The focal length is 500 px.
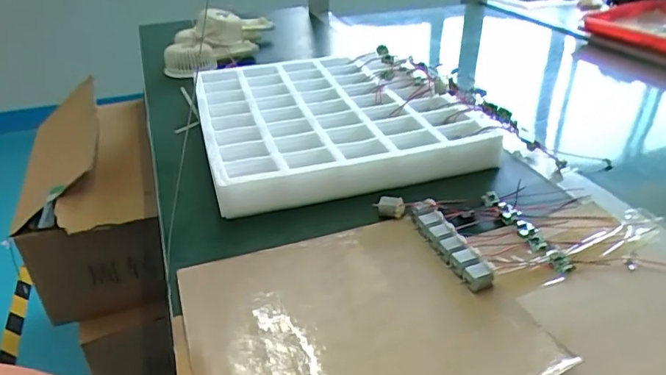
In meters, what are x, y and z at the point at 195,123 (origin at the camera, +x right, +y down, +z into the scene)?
(-0.191, -0.089, 0.696)

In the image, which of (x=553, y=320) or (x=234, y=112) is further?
(x=234, y=112)

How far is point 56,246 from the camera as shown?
1044 mm

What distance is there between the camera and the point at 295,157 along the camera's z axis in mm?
522

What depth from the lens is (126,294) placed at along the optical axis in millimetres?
1068

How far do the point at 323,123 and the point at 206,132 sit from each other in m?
0.136

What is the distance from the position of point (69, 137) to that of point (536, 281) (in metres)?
1.143

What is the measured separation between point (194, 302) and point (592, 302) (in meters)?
0.313

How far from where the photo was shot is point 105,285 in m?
1.064

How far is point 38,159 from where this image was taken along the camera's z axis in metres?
1.281

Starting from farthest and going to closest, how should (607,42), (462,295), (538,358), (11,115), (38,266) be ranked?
(11,115) → (38,266) → (607,42) → (462,295) → (538,358)

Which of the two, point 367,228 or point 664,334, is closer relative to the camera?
point 664,334

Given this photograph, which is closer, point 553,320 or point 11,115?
point 553,320

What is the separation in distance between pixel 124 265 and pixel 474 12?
1.008 m

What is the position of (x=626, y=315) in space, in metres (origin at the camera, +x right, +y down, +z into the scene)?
(0.216, 0.095, 0.370)

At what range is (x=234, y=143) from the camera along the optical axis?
1.825ft

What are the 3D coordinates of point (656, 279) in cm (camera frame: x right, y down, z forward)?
(26.1, 7.4, 40.5)

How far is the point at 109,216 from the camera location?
0.866 meters

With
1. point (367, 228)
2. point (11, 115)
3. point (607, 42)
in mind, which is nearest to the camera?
point (367, 228)

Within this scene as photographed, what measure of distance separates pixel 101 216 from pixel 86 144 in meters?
0.393

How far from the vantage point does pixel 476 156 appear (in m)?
0.536

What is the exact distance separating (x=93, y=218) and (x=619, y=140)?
257.1 centimetres

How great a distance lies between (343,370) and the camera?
340 mm
